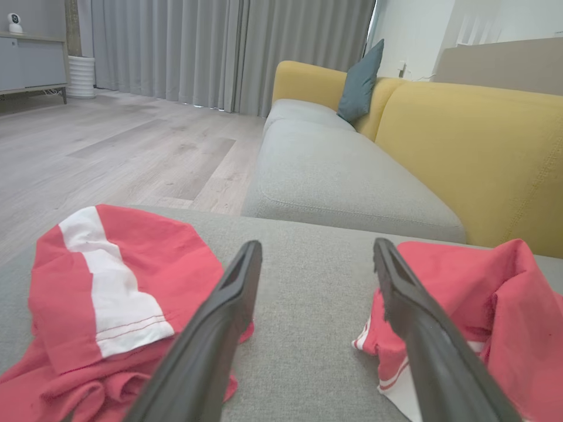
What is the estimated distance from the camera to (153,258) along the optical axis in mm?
314

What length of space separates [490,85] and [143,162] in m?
1.75

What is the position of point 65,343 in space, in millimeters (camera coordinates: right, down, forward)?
(-134, 83, 186)

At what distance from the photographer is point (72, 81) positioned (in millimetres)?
2778

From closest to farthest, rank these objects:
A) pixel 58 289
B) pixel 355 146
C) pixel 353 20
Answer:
pixel 58 289, pixel 355 146, pixel 353 20

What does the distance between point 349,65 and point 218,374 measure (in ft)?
12.78

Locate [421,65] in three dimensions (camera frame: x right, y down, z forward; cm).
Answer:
(91.9, -95.6, 181.1)

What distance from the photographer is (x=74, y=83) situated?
2799mm

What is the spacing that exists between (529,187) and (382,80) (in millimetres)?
1435

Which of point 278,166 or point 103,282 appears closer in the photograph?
point 103,282

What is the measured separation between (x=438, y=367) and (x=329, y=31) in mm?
3885

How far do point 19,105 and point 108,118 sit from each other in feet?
2.09

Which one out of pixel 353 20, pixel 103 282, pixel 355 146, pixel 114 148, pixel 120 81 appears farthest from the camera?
pixel 120 81

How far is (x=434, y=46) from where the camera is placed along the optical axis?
167.3 centimetres

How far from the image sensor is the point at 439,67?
5.376 feet

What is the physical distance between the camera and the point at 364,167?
0.86 m

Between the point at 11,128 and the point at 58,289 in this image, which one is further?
the point at 11,128

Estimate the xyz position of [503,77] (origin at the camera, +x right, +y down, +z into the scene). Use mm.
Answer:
(920, -561, 1094)

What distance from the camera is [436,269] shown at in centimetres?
27.9

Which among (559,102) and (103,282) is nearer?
(103,282)

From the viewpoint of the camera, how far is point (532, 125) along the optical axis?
58.5 centimetres

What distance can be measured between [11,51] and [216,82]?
188.6 cm

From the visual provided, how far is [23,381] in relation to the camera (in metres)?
0.18
